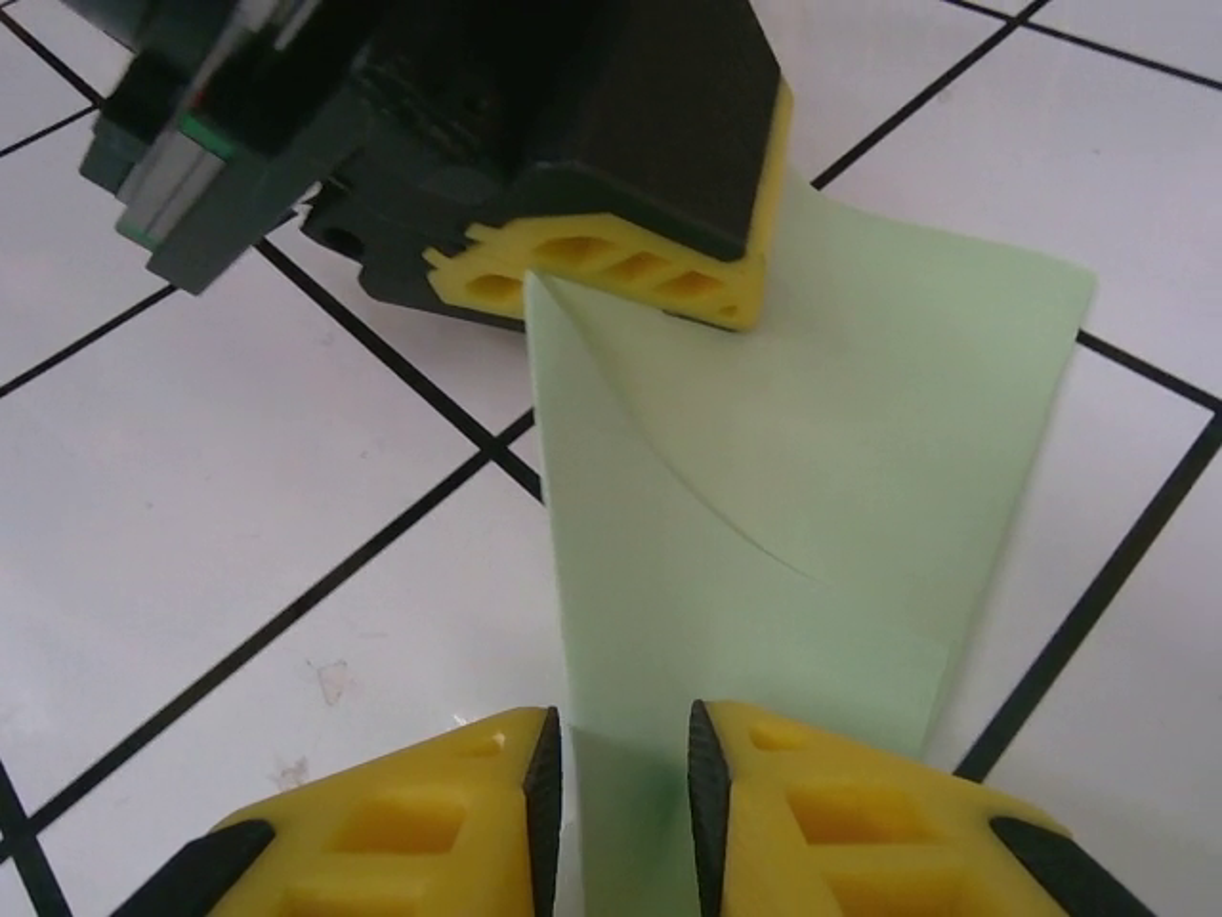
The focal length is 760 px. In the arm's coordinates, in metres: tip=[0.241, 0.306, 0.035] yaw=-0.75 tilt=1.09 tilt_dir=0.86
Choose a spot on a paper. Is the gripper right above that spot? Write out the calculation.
Paper: pixel (821, 480)
Where the gripper would land: (642, 793)
Offset right in the image ~ 0.036 m
Offset up in the image ~ 0.054 m
Image right, in the arm's axes = (cos(yaw), sin(yaw)) = (cos(-0.75), sin(-0.75)) = (0.732, -0.682)
Image up, in the arm's axes = (-sin(yaw), cos(yaw)) = (0.682, 0.732)
Move = offset right * image right + offset up * image up = 0.036 * (0.732, -0.682) + 0.054 * (0.682, 0.732) = (0.063, 0.015) m
New position = tip + move = (0.241, 0.306) + (0.063, 0.015) = (0.304, 0.321) m
Length of the move = sqrt(0.063**2 + 0.015**2) = 0.065 m
Lined up (within 0.02 m)? 0.065 >= 0.02, so no
